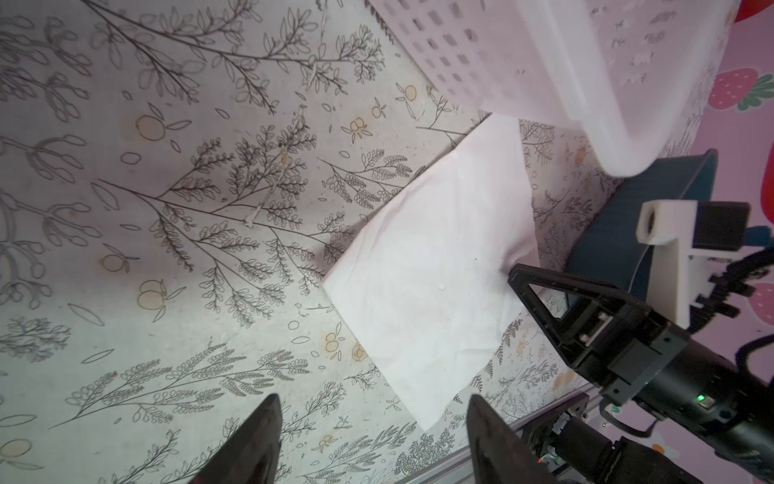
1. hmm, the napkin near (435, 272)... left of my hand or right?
Right, I think.
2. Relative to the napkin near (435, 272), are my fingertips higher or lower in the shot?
In the shot, the fingertips appear lower than the napkin near (435, 272).
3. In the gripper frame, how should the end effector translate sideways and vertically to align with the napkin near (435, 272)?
The gripper should go 5.0 centimeters right and 2.0 centimeters down.
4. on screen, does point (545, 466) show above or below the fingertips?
In the picture, point (545, 466) is below the fingertips.
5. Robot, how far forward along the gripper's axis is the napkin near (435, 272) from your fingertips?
12.3 centimeters or so.
